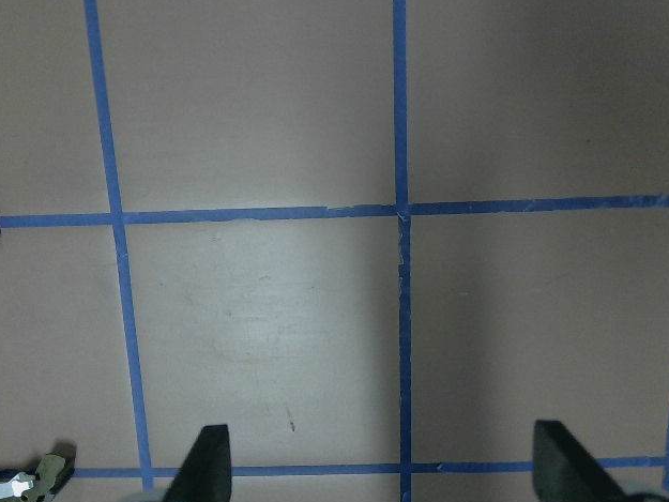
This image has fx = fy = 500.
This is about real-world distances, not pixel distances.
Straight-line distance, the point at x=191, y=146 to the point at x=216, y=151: 21 mm.
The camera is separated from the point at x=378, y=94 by 397 mm.
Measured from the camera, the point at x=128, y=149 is 411 mm away.
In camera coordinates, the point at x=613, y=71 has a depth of 388 mm.
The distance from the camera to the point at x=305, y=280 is 428 mm.
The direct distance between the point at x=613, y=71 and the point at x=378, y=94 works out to 186 mm.
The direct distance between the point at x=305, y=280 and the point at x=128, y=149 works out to 182 mm.
